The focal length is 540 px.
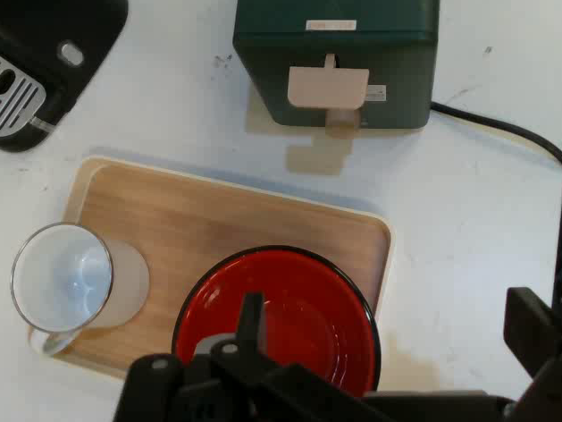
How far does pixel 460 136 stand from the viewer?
1.514ft

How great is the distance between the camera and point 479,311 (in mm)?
430

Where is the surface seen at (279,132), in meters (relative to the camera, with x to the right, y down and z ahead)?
(-0.002, -0.072, 0.496)

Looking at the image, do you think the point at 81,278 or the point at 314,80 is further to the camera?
the point at 81,278

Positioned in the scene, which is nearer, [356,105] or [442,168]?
[356,105]

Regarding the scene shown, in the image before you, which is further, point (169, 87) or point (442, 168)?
point (169, 87)

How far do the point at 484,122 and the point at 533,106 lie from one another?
4.2cm

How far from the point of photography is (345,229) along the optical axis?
1.517 feet

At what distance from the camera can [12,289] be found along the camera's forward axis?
41.8 cm

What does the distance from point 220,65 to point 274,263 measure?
212 mm

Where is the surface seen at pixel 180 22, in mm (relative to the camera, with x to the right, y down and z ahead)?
(-99, -187, 540)

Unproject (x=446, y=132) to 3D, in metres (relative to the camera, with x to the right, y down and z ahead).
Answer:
(0.142, -0.067, 0.465)

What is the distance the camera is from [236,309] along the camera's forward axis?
436mm

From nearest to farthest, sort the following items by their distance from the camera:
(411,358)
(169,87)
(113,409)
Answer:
(411,358), (113,409), (169,87)

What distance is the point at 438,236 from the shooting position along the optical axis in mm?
448

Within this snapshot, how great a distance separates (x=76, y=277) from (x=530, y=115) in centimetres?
42.0

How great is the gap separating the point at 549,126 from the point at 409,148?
11.2cm

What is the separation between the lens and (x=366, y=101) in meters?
0.410

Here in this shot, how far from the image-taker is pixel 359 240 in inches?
18.03

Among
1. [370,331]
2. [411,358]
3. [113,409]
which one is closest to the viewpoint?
[370,331]

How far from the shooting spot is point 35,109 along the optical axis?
52.0 cm

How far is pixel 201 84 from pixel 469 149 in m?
0.254
